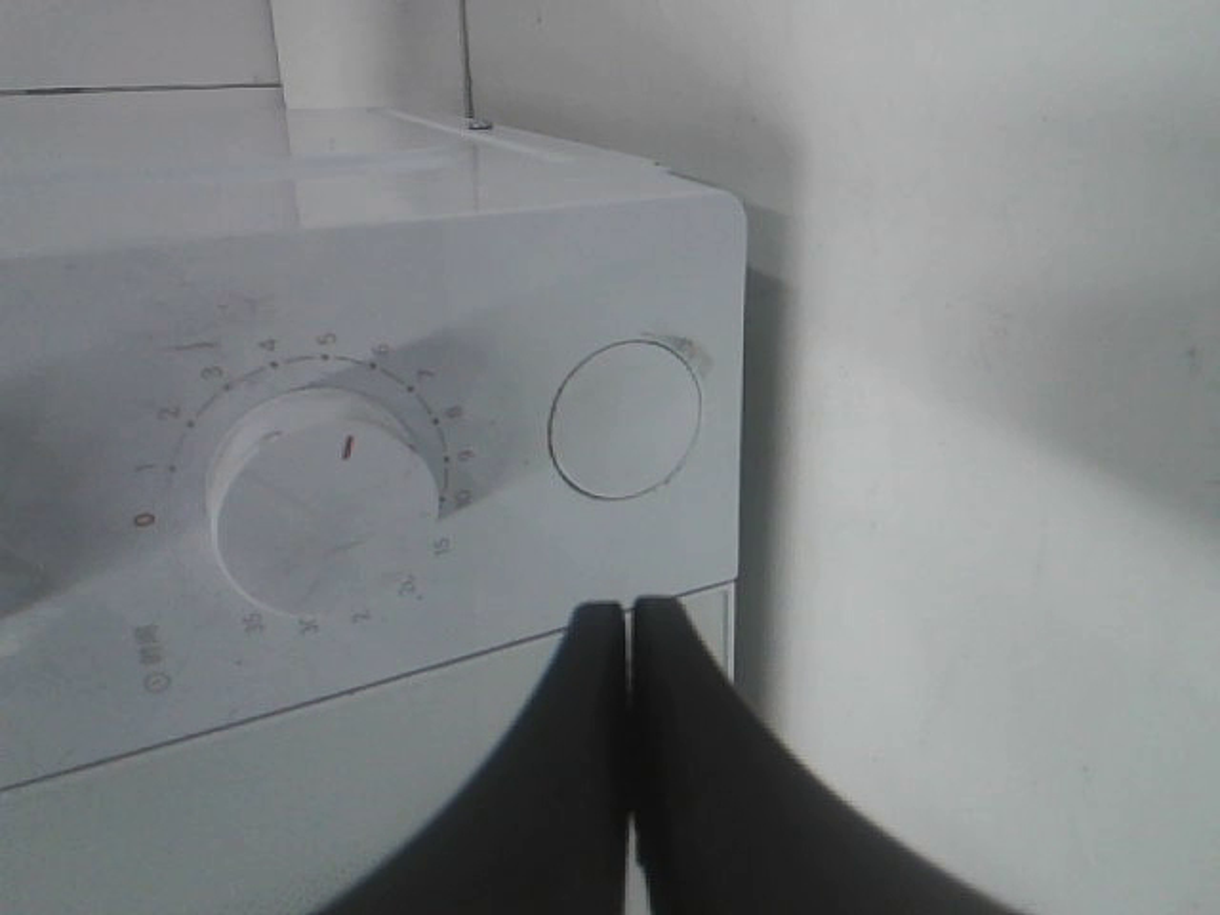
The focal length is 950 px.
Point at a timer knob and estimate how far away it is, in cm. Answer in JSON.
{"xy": [325, 496], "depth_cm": 16.0}
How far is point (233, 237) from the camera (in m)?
0.16
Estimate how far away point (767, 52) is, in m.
0.21
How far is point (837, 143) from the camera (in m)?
0.19
